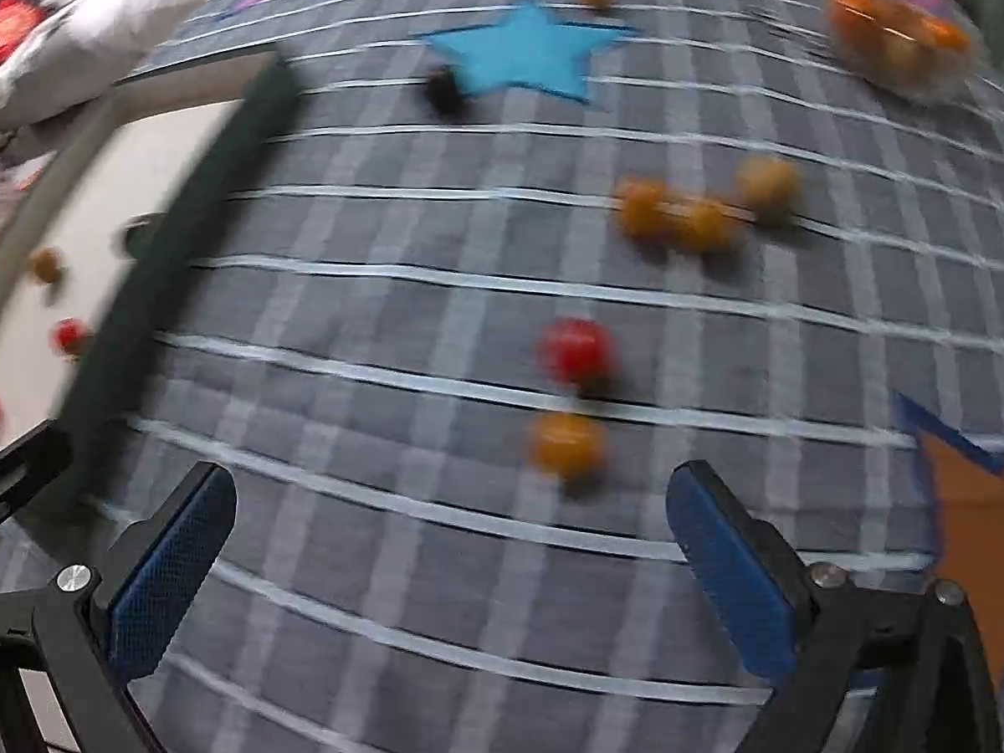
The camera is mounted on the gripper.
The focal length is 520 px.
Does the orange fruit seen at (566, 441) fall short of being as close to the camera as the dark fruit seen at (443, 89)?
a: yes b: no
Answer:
b
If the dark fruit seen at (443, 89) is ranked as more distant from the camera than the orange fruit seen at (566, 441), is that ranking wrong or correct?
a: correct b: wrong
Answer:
a
